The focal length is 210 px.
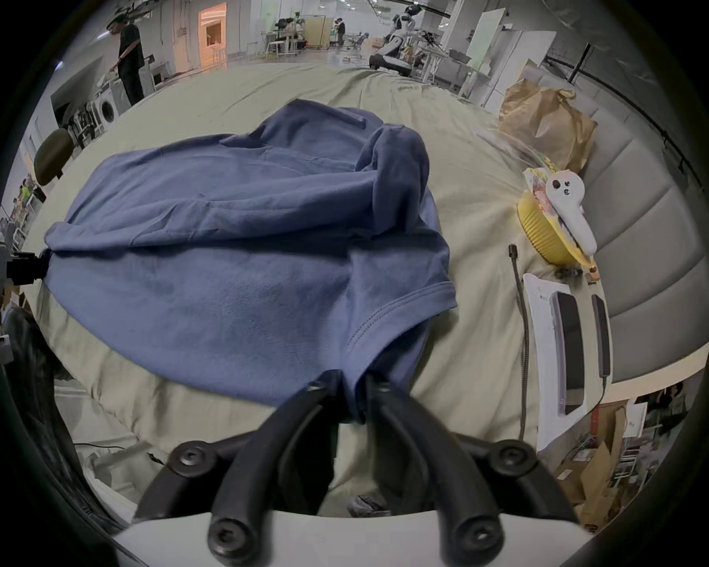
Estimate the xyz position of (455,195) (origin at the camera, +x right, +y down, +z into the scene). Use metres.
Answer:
(0.128, -0.113, 0.234)

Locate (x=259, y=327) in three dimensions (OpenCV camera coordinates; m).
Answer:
(-0.065, 0.030, 0.131)

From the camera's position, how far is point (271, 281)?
14.0 centimetres

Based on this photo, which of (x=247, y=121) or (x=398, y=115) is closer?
(x=247, y=121)

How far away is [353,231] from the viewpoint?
165 mm

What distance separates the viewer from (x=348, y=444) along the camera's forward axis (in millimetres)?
112

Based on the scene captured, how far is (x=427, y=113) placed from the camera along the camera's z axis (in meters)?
0.361

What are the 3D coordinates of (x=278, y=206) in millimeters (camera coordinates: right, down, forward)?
(-57, -58, 142)

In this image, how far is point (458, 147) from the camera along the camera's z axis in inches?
11.96

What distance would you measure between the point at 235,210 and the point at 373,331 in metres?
0.138

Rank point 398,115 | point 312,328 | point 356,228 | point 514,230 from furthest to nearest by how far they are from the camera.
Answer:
point 398,115
point 514,230
point 356,228
point 312,328

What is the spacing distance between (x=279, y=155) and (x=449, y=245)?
0.213 metres

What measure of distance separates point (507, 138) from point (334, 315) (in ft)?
2.066

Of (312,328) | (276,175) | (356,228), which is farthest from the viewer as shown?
(276,175)

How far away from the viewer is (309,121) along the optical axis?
0.728 ft

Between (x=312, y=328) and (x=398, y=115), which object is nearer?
(x=312, y=328)

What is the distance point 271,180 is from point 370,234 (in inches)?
4.44

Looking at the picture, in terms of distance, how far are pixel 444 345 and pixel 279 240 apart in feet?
0.512

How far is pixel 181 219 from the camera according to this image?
0.146 meters

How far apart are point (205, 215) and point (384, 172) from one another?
152 millimetres

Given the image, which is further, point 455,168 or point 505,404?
point 455,168

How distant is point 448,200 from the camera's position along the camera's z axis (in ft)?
0.745

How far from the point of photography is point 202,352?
11.8 centimetres
